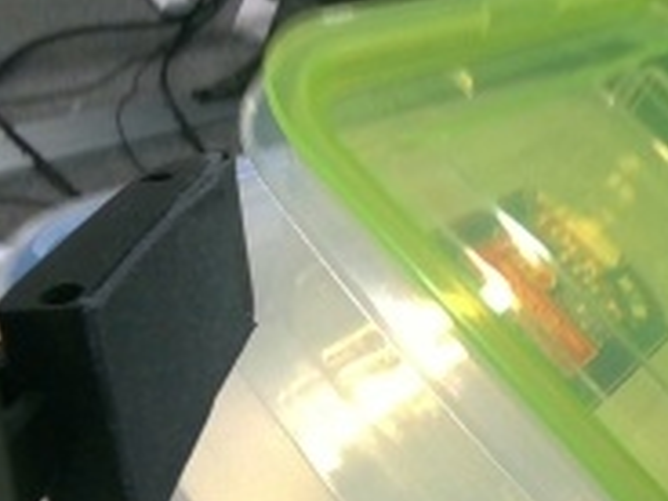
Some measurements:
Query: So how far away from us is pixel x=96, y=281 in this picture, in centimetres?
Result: 7.9 centimetres
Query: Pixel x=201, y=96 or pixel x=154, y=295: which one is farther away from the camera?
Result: pixel x=201, y=96
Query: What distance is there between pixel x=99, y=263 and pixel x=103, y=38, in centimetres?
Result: 163.7 centimetres
